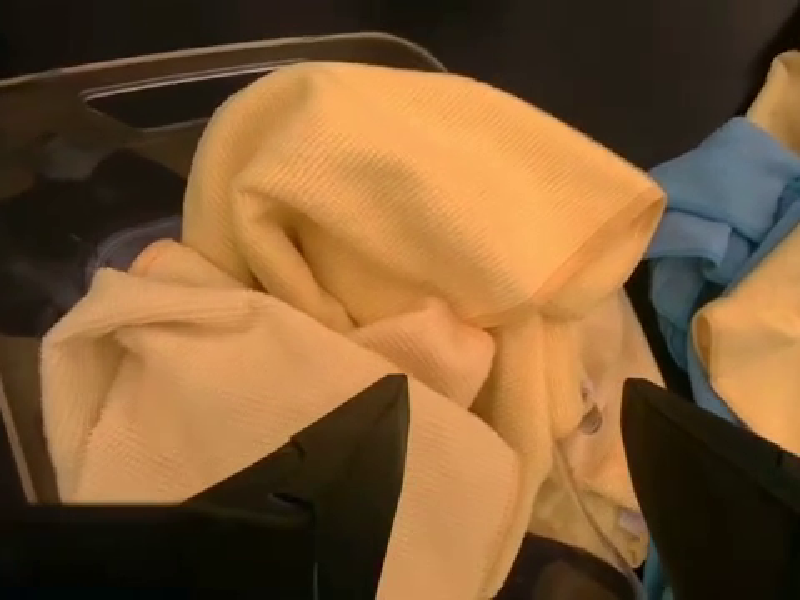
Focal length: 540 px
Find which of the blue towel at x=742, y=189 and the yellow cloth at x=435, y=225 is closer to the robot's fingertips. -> The yellow cloth
